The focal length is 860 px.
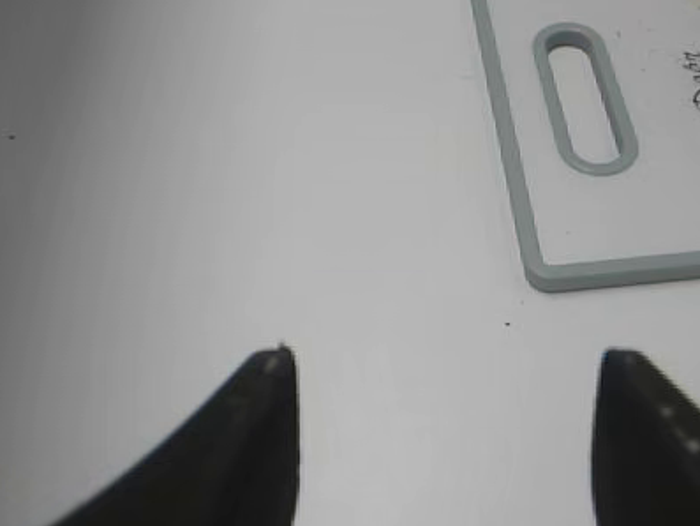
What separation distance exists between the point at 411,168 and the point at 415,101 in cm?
4.7

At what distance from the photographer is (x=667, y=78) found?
439mm

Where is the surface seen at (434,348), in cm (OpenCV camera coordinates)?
(3.6, 3.6, 37.3)

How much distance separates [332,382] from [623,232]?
5.79 inches

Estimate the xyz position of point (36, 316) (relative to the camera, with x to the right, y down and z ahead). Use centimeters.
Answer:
(-13.8, 2.3, 40.5)

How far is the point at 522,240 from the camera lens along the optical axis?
391mm

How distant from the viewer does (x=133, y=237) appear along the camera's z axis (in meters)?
0.42

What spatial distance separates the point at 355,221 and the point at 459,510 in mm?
145

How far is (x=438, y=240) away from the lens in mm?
404

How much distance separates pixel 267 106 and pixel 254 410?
38.1cm

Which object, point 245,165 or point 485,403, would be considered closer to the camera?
point 485,403

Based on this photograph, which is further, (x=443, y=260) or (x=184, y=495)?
(x=443, y=260)

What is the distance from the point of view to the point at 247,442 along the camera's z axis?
95 mm

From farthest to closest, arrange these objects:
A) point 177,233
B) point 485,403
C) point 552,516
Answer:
1. point 177,233
2. point 485,403
3. point 552,516

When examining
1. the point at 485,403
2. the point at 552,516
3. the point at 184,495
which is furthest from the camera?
the point at 485,403

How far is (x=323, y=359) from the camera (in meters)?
0.38

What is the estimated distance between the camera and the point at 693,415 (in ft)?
0.32

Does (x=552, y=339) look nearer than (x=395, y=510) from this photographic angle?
No

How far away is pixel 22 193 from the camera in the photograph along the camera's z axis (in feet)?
1.47

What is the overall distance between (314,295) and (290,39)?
0.578 ft

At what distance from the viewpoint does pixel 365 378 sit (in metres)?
0.37

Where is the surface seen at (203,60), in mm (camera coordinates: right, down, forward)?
(-83, -114, 492)

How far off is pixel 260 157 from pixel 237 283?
0.08 m
